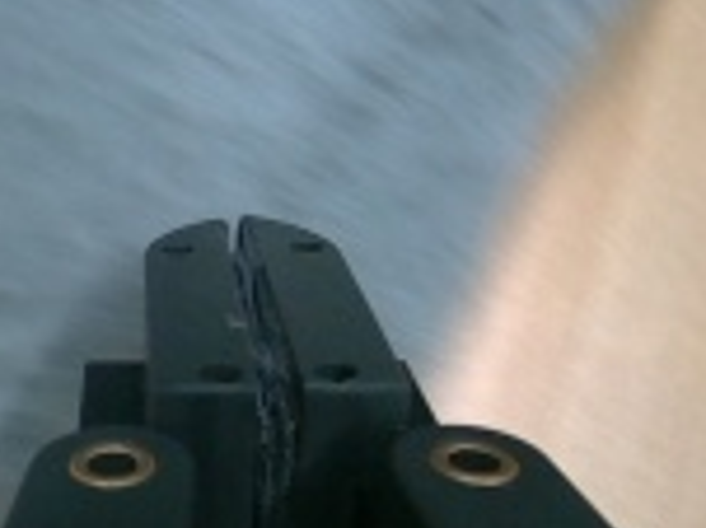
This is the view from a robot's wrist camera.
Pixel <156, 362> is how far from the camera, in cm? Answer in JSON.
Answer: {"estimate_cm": 8.5}
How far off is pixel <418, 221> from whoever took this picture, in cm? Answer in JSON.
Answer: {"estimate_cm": 14.5}
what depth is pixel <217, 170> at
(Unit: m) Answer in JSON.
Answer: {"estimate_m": 0.139}
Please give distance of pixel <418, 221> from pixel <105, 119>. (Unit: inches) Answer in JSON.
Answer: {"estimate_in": 1.8}
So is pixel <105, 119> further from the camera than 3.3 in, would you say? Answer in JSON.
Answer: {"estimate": true}
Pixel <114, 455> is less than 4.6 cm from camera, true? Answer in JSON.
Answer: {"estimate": false}
